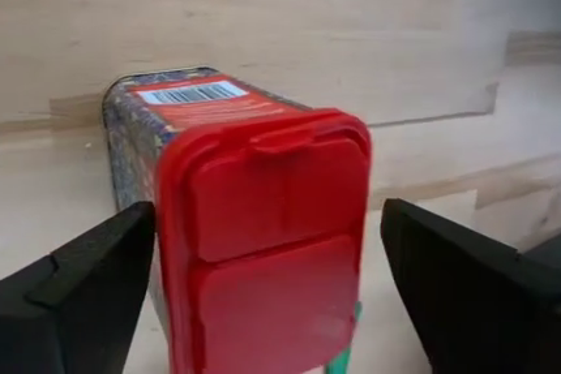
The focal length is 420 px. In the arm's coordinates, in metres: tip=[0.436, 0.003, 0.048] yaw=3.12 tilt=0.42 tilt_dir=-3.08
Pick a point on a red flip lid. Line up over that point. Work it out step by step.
Red flip lid: at (253, 218)
Where the gripper would land: (269, 217)
Error right in the picture ≈ -0.015 m
Error up in the picture ≈ 0.014 m
Picture right, in the arm's axes = (cos(yaw), sin(yaw)) = (cos(3.12), sin(3.12)) = (-1.000, 0.022)
Picture up, in the arm's axes = (-sin(yaw), cos(yaw)) = (-0.022, -1.000)
Move = error right * picture right + error up * picture up = -0.015 * (-1.000, 0.022) + 0.014 * (-0.022, -1.000) = (0.015, -0.014) m
Target = tip + move = (0.436, 0.003) + (0.015, -0.014) = (0.451, -0.011) m
Distance to move = sqrt(0.015^2 + (-0.014)^2) = 0.021 m
Lined up to begin with (within 0.02 m)? 0.021 >= 0.02, so no
